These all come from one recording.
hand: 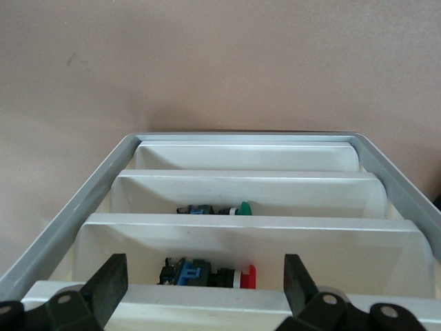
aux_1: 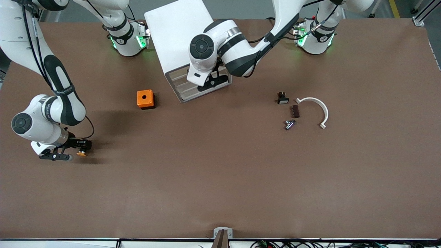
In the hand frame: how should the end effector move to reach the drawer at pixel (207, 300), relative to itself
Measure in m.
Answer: right 0.002 meters, then down 0.010 meters, then back 0.016 meters
